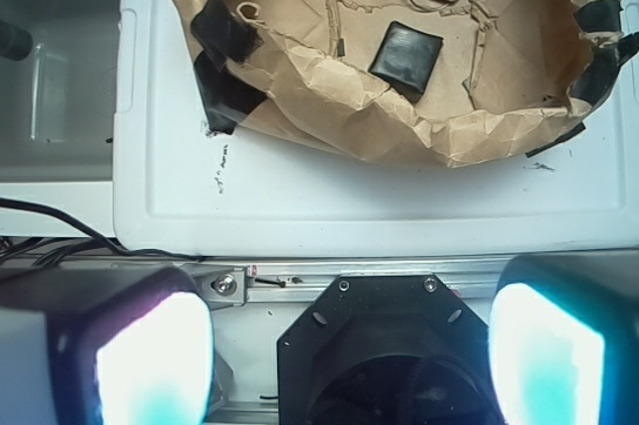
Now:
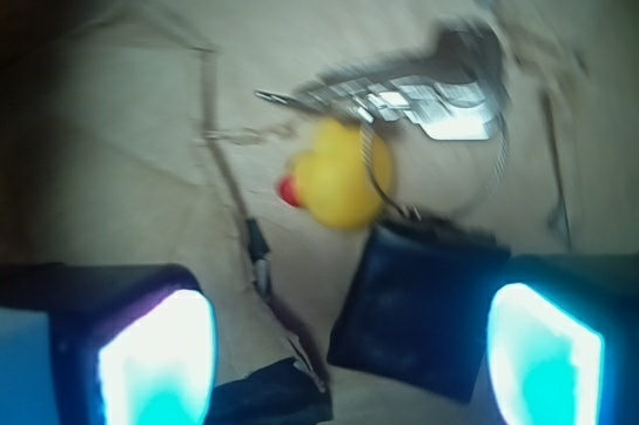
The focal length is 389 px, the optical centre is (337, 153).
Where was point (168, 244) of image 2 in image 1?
[298, 37]
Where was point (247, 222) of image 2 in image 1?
[339, 39]
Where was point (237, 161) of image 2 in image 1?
[344, 13]
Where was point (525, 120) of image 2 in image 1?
[467, 38]
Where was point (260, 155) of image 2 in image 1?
[355, 14]
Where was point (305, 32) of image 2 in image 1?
out of view
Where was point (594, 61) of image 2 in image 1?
[500, 26]
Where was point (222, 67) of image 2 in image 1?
out of view
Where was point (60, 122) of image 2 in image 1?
out of view
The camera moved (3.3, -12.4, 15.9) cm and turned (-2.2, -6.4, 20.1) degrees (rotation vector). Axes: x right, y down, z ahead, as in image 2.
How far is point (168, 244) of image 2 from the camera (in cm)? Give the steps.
Same point in image 1: (298, 37)
Lens distortion: small
Without the rotation = (298, 37) rotated by (2.2, 6.4, -20.1) degrees = (300, 35)
Parallax in y = 35 - 244 = -209 px
Pixels from centre = 35 - 153 = -118 px
Depth = (focal length × move down - pixels from centre × move ahead) / parallax = (389 × (-12.4) - (-118) × 15.9) / (-209) = (-4823.6 - (-1876.2)) / (-209) = -2947.4 / (-209) = 14.1 cm
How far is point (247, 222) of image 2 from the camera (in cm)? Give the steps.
Same point in image 1: (339, 39)
Lens distortion: small
Without the rotation = (339, 39) rotated by (2.2, 6.4, -20.1) degrees = (339, 22)
Parallax in y = 22 - 222 = -200 px
Pixels from centre = 22 - 153 = -131 px
Depth = (focal length × move down - pixels from centre × move ahead) / parallax = (389 × (-12.4) - (-131) × 15.9) / (-200) = (-4823.6 - (-2082.9)) / (-200) = -2740.7 / (-200) = 13.7 cm
